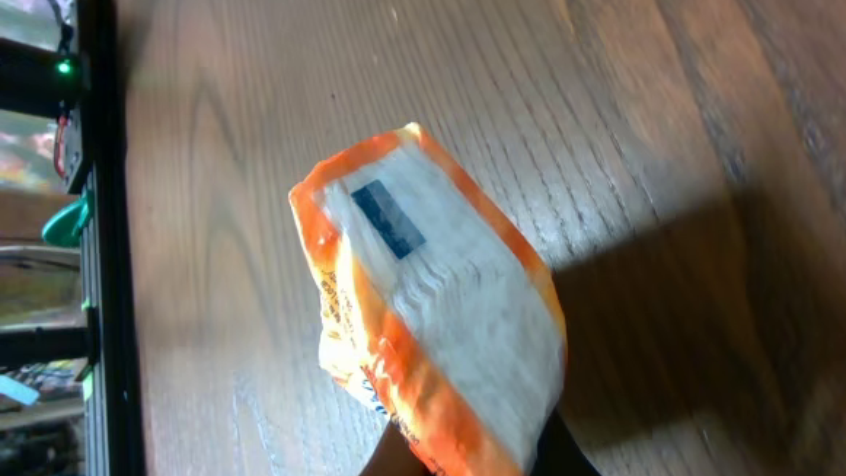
### From fingertips to the packet, what's the distance? A rough figure will do.
38 millimeters

